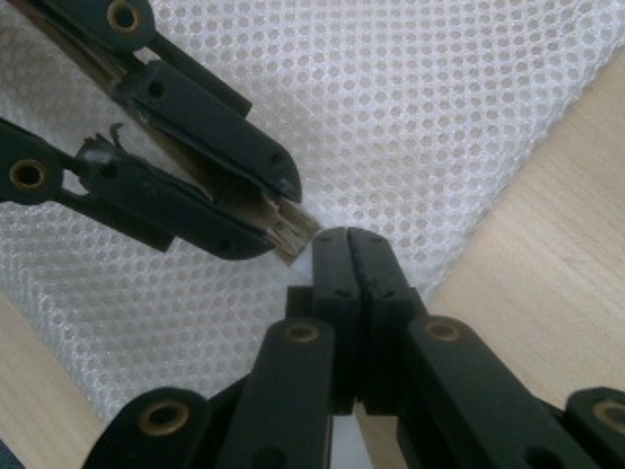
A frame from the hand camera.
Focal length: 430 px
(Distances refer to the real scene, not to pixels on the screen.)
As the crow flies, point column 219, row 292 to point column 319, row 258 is 0.042 m.
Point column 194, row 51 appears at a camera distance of 0.123 m.
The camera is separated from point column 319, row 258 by 0.081 m.
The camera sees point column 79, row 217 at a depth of 0.120 m.
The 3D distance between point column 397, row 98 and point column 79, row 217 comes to 0.095 m.
